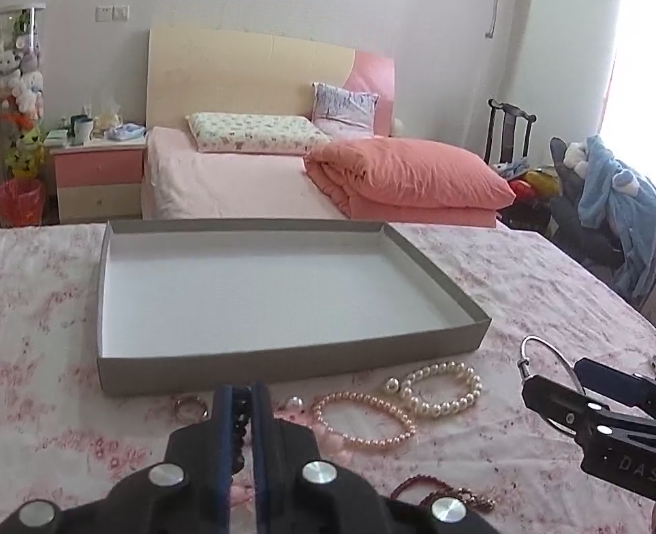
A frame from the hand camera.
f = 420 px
**Checking: how far is the point at (404,69) from my camera right now? Roughly is fine.**
2.6 m

**Quick one: depth of the point at (182,134)? Roughly is fine.**
2.0 m

**Estimate the true distance between the point at (54,271) and the point at (466,127). Roughly is fine.**
3.2 m

**What's the depth to the point at (322,255)? Roughly is fine.**
0.5 m

**Checking: how far is the point at (148,371) from the point at (322,255)? Roughly is fine.**
0.3 m

**So how far away from us is the point at (54,271) in this picture? Roughly is fine.**
0.3 m

